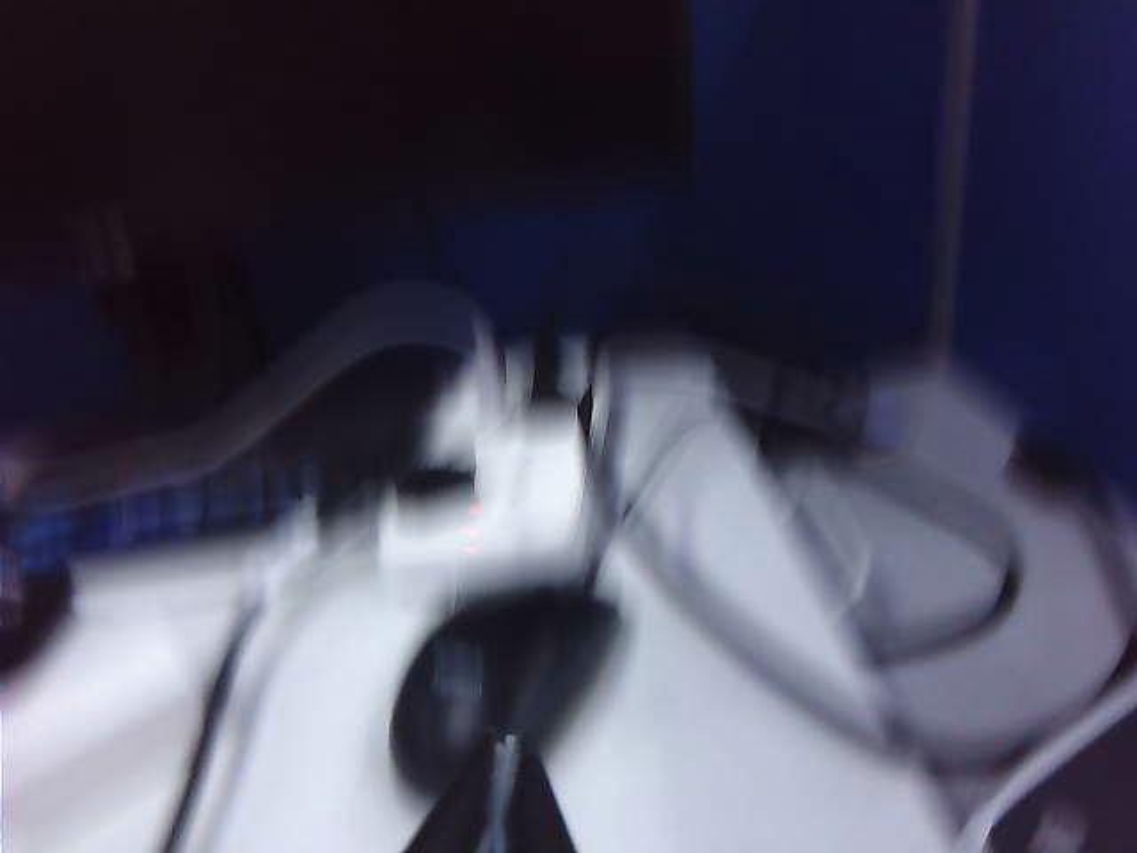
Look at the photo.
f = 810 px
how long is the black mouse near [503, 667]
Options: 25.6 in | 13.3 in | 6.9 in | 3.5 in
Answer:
3.5 in
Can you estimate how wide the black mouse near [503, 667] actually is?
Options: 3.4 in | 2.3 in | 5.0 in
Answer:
2.3 in
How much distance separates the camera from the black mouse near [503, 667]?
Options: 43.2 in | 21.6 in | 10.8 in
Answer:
10.8 in
